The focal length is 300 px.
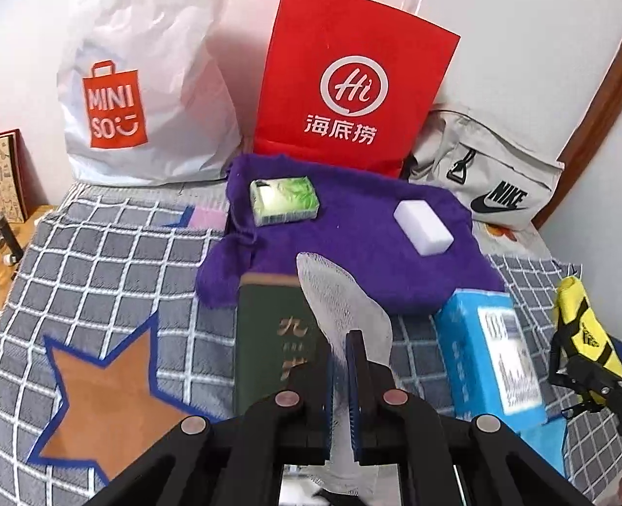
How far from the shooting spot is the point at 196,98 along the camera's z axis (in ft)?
0.903

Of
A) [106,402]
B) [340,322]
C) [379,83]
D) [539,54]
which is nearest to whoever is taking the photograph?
[340,322]

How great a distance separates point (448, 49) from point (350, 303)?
1.174ft

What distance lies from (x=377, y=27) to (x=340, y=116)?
0.430 feet

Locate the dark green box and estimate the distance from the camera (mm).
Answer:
(274,344), 199 mm

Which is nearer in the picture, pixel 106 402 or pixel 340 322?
pixel 340 322

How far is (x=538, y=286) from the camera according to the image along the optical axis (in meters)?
0.418

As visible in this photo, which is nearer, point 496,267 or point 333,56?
point 333,56

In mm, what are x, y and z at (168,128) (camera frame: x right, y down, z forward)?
(-155, -133, 278)

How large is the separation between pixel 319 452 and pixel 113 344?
0.802ft

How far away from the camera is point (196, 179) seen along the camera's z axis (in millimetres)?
363

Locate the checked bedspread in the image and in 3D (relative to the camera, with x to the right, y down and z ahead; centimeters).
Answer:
(98, 275), at (-22.4, 2.2, 25.8)

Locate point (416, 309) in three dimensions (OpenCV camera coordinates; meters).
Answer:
(0.111, 0.059, 0.301)

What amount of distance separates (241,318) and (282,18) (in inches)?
12.55

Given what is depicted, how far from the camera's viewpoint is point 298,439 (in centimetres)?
6.2

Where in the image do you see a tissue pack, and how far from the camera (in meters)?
(285, 201), 0.344 meters

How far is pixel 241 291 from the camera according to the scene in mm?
226

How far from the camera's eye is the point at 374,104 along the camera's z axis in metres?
0.352

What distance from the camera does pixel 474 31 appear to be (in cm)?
35.2

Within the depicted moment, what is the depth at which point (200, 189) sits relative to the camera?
0.373 meters
